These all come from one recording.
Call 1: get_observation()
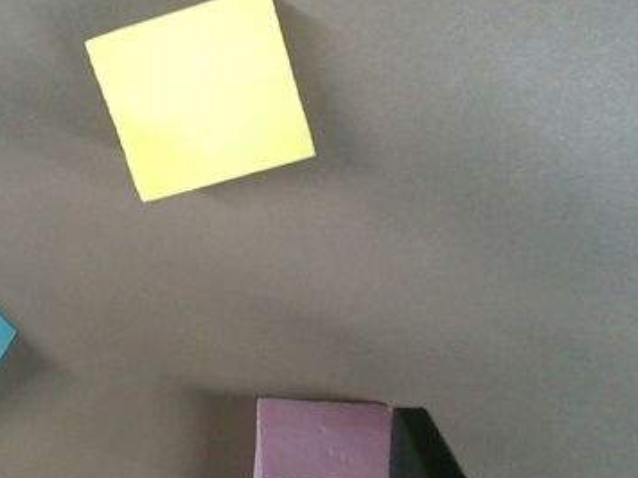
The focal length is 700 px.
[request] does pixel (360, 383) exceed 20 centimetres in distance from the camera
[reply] Yes
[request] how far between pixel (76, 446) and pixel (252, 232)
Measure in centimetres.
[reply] 14.3 centimetres
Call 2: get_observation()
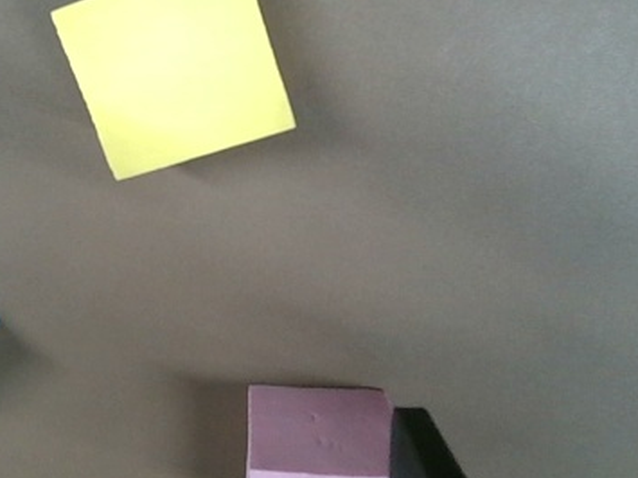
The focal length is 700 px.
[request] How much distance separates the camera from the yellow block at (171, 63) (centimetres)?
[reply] 21.6 centimetres
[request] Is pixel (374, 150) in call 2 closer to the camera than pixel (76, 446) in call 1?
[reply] Yes
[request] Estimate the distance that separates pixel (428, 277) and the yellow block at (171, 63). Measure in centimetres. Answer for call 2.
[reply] 15.6 centimetres
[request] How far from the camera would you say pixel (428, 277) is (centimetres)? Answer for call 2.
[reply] 31.6 centimetres
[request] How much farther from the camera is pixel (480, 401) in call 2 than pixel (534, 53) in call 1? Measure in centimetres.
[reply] 4.7 centimetres
